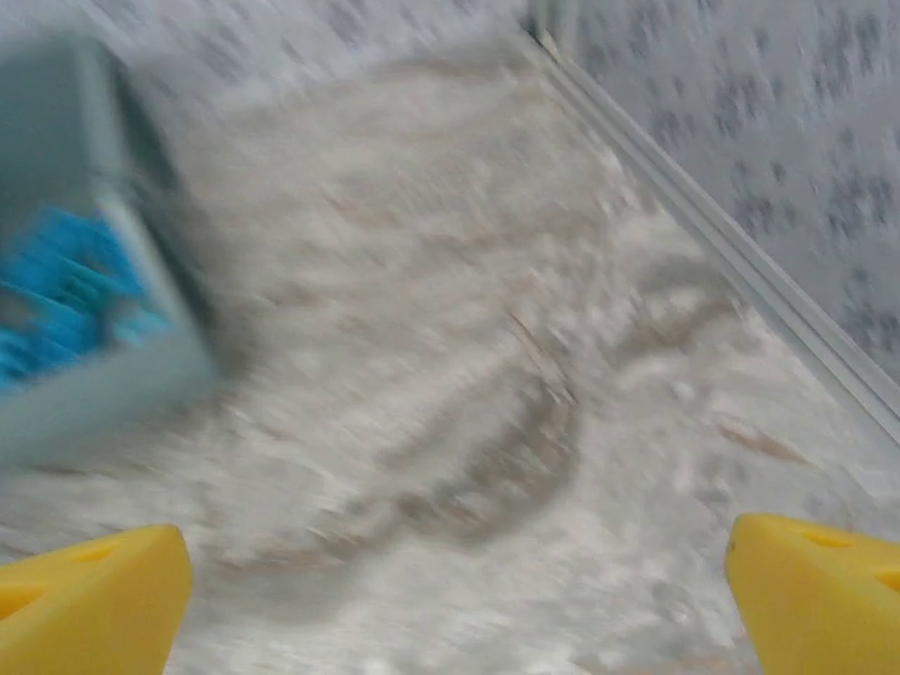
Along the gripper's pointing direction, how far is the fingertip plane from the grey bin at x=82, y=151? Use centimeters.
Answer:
roughly 35.2 centimetres
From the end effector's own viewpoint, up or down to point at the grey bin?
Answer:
up
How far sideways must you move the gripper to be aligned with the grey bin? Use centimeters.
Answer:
27.2 centimetres to the left
